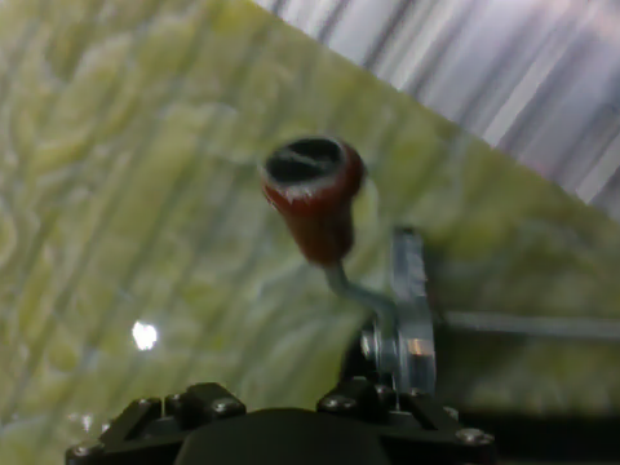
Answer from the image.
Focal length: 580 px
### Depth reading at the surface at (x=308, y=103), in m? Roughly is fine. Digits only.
0.43

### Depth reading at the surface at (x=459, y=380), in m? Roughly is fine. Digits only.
0.47

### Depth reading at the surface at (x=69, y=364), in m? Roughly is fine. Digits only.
0.50

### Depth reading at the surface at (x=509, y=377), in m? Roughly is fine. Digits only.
0.47

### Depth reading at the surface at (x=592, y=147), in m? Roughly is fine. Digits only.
0.42

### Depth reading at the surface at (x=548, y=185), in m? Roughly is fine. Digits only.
0.43

